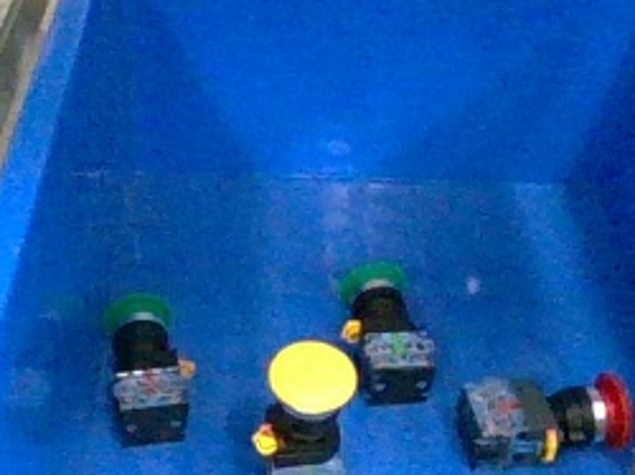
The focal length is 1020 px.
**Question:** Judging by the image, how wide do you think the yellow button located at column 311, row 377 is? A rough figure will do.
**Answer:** ~0.04 meters

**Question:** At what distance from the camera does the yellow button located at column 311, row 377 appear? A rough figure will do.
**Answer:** ~0.49 meters

